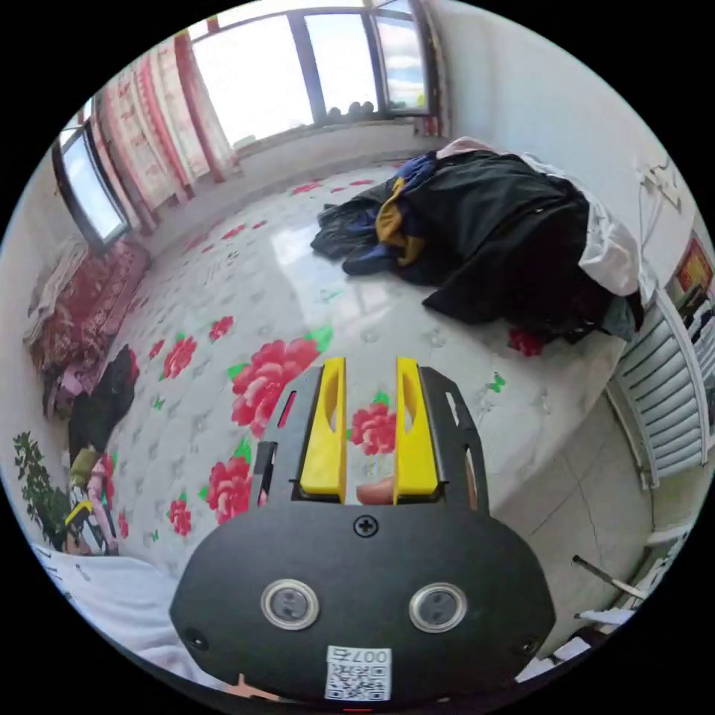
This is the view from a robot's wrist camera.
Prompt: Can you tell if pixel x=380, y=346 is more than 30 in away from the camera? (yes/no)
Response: No

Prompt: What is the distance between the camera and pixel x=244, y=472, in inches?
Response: 10.8 in

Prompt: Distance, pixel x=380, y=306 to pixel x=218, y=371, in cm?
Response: 35.6 cm

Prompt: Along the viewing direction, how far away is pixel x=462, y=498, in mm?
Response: 53 mm

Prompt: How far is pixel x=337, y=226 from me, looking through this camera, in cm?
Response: 53.0 cm

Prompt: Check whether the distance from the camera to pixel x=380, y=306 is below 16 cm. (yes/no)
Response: No

